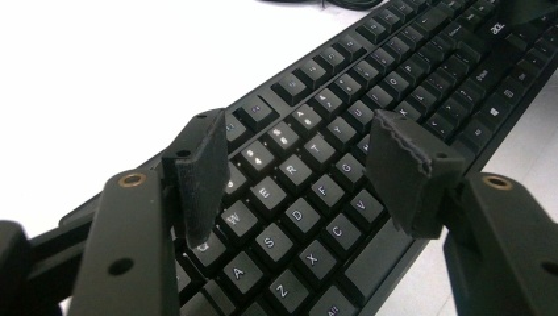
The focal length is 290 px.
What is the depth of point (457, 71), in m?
0.196
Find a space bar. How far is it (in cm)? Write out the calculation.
Location: (365, 274)
Edge pixels: (362, 252), (387, 272)
Span in the image = √((387 − 362)² + (272 − 252)²) = 32 px
True span ≈ 1.5 cm
Distance = focal length × true span ÷ span in the image = 290 × 1.5 ÷ 32 = 13.6 cm
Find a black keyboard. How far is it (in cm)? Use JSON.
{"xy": [307, 253], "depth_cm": 13.1}
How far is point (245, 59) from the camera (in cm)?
20.7
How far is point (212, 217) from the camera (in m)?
0.094
